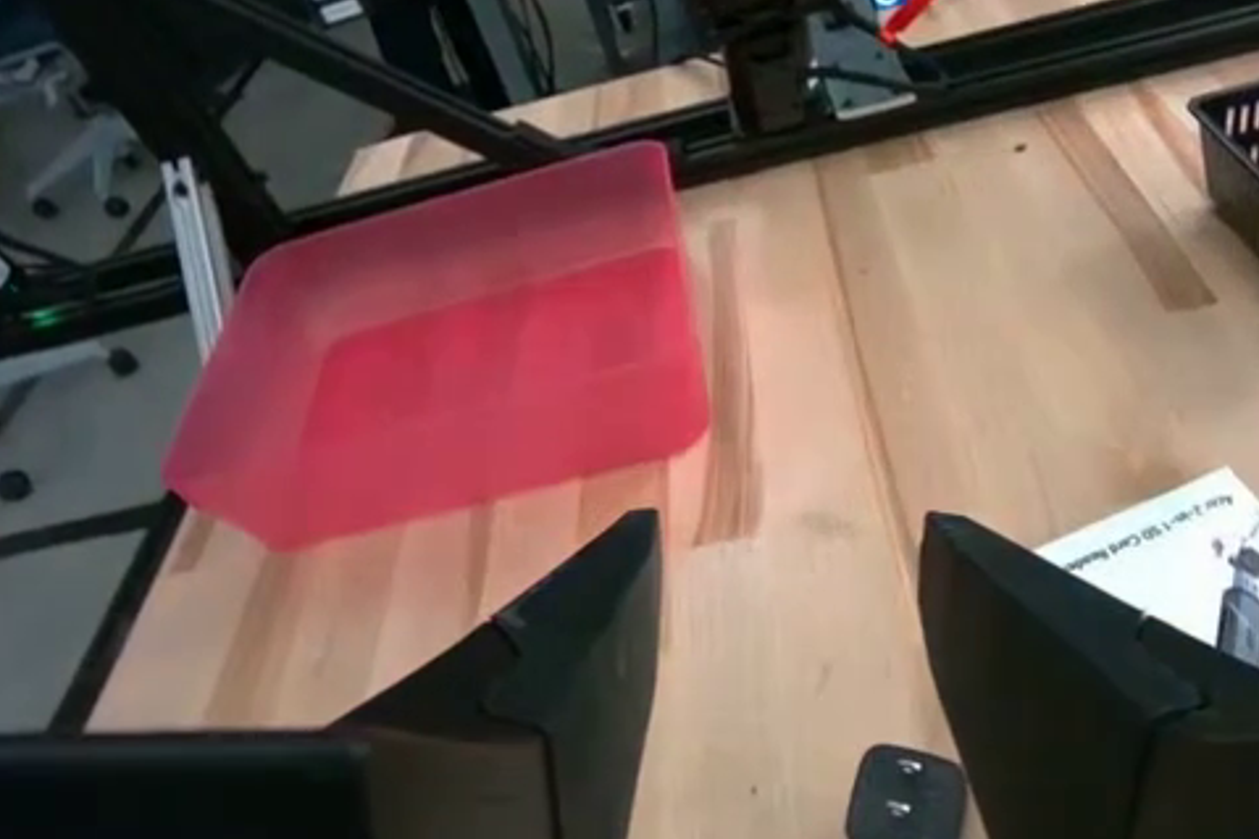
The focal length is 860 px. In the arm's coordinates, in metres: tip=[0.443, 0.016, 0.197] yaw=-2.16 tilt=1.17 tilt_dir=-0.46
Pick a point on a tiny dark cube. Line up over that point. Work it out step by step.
Tiny dark cube: pixel (900, 806)
Going straight down, the gripper lands: below the image
Offset right in the image: about -0.006 m
Offset up in the image: about 0.029 m
Image right, in the arm's axes = (cos(yaw), sin(yaw)) = (cos(-2.16), sin(-2.16)) = (-0.556, -0.831)
Image up, in the arm's axes = (-sin(yaw), cos(yaw)) = (0.831, -0.556)
Move = offset right * image right + offset up * image up = -0.006 * (-0.556, -0.831) + 0.029 * (0.831, -0.556) = (0.027, -0.011) m
New position = tip + move = (0.443, 0.016) + (0.027, -0.011) = (0.470, 0.005) m
Length of the move = sqrt(0.027^2 + (-0.011)^2) = 0.029 m
Lined up to begin with (within 0.02 m)? 0.029 >= 0.02, so no
